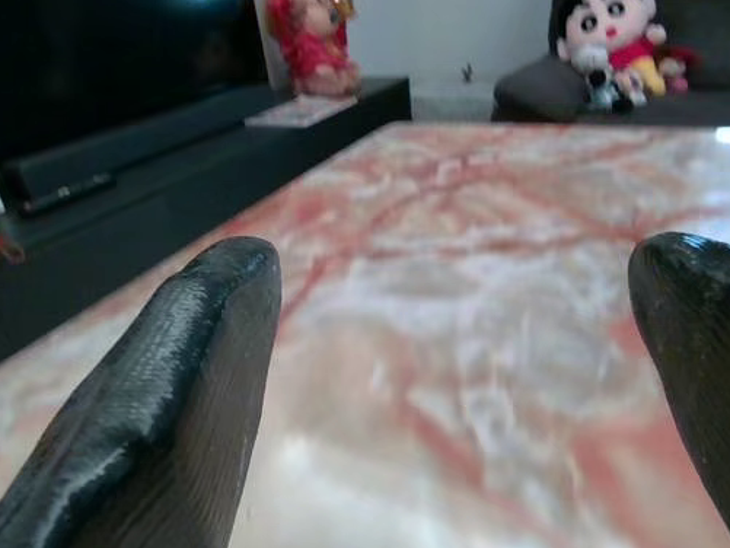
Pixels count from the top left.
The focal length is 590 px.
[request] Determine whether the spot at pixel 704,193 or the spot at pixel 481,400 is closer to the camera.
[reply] The spot at pixel 481,400.
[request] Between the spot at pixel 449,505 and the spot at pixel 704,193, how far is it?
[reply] 15.0 inches.
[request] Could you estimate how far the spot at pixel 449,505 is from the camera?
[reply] 9.2 inches.
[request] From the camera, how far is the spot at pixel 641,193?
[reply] 19.5 inches.
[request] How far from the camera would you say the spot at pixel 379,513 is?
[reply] 9.2 inches.
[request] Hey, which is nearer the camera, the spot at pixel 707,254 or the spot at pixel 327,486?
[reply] The spot at pixel 707,254.
